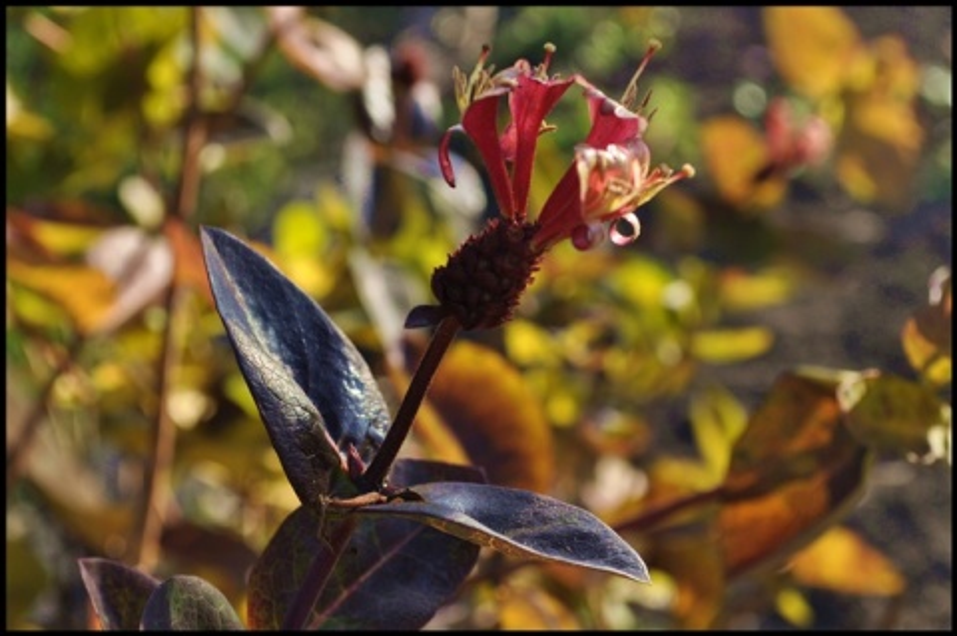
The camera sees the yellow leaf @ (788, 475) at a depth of 45.1 cm.
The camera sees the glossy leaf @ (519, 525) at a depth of 31.0 cm.
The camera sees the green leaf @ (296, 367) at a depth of 33.7 cm.
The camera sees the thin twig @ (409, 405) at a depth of 31.4 cm.
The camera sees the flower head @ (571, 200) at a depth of 31.6 cm.
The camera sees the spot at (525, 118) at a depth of 32.2 cm.
